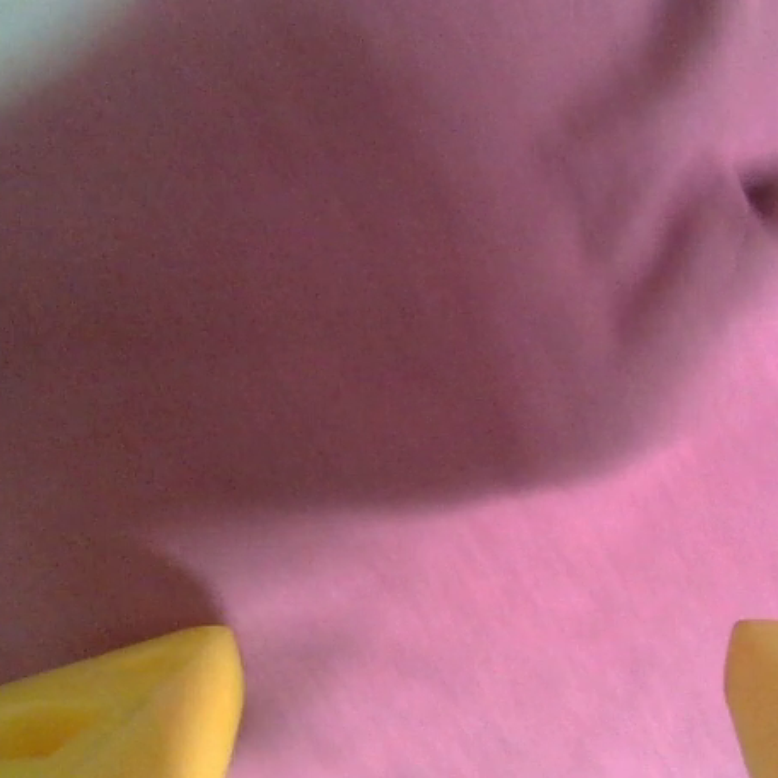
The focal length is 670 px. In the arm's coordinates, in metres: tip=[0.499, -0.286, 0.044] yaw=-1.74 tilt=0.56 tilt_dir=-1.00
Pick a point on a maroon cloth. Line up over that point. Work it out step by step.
Maroon cloth: at (568, 563)
Going straight down, the gripper lands at: (433, 605)
Offset right in the image ~ 0.027 m
Offset up in the image ~ 0.004 m
Image right, in the arm's axes = (cos(yaw), sin(yaw)) = (cos(-1.74), sin(-1.74)) = (-0.168, -0.986)
Image up, in the arm's axes = (-sin(yaw), cos(yaw)) = (0.986, -0.168)
Move = offset right * image right + offset up * image up = 0.027 * (-0.168, -0.986) + 0.004 * (0.986, -0.168) = (-0.001, -0.027) m
Target = tip + move = (0.499, -0.286) + (-0.001, -0.027) = (0.498, -0.313) m
Distance to move = sqrt((-0.001)**2 + (-0.027)**2) = 0.027 m
Already lined up (within 0.02 m)? 0.027 >= 0.02, so no
